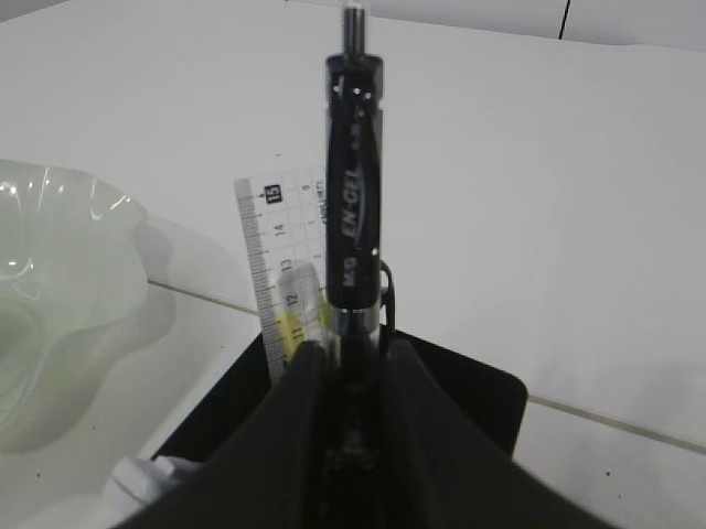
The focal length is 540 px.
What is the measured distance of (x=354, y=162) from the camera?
0.09 metres

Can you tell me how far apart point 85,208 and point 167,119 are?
0.716 feet

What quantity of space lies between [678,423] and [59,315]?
315mm

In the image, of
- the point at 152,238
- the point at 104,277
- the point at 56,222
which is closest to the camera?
the point at 104,277

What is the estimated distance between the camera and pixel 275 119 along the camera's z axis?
50.4cm

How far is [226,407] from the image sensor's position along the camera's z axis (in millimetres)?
141

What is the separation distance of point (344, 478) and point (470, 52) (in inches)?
24.88

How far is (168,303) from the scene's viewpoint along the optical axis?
1.020ft

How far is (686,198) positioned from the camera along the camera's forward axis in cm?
39.9

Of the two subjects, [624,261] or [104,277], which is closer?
[104,277]

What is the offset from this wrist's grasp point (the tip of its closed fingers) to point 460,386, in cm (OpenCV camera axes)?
(3.0, 1.3, 2.6)

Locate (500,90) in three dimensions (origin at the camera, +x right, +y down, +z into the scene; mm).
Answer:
(149, -157, 558)

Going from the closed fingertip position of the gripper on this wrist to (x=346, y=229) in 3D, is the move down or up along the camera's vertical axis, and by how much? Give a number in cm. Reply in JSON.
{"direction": "up", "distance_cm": 2.8}

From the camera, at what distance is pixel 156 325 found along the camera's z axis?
11.68 inches

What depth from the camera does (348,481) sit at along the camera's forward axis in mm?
102

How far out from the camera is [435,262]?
0.34m

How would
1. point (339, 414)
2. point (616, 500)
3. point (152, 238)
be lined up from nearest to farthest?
1. point (339, 414)
2. point (616, 500)
3. point (152, 238)

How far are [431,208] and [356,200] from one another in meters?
0.30

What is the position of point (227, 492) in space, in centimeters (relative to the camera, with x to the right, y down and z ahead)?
(-1.6, 3.1, 6.7)

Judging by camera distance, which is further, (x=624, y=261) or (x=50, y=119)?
(x=50, y=119)

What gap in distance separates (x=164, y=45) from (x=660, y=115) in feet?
1.82

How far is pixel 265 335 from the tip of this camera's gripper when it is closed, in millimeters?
34

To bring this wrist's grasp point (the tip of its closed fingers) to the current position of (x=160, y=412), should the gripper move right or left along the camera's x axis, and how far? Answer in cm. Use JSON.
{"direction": "left", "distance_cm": 8.9}

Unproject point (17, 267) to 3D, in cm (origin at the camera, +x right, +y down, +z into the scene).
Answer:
(-19.7, 1.4, 31.9)

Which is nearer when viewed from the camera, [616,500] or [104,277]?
[616,500]

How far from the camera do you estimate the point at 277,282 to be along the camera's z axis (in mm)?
146

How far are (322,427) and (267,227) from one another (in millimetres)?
58
